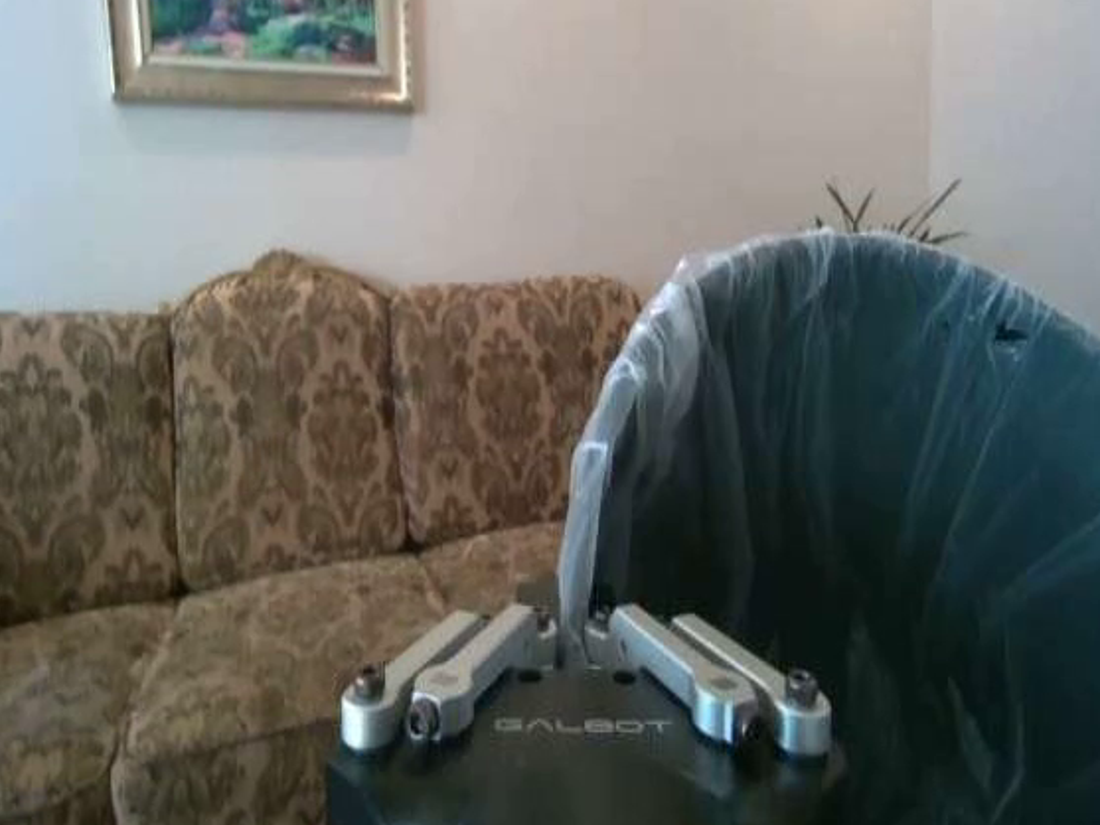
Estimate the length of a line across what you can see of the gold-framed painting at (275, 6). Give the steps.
Physical size ≈ 77.6 cm
Endpoints: (109, 6), (409, 6)
Size in the image = 409 - 109 = 300 px
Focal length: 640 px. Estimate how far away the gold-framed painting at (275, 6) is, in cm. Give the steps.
Depth = focal length * physical size / size in the image = 640 * 77.6 / 300 = 165.5 cm
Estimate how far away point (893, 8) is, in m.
2.549
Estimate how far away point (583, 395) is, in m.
1.788
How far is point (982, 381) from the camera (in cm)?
24.2
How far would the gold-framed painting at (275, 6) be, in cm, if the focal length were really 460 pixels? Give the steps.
Depth = focal length * physical size / size in the image = 460 * 77.6 / 300 = 119.0 cm
